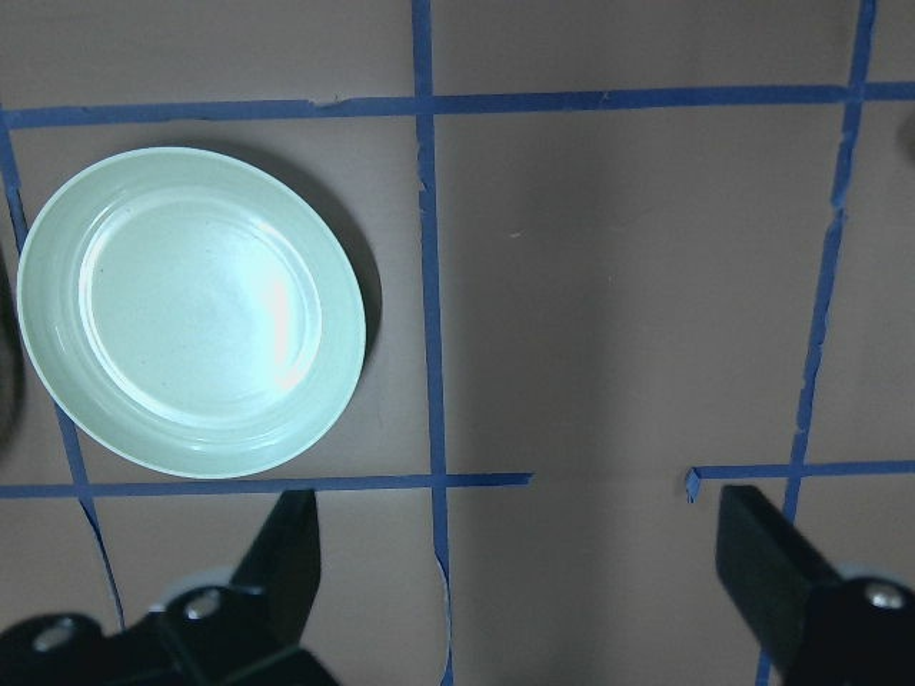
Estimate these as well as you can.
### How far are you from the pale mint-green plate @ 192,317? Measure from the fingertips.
approximately 12.1 in

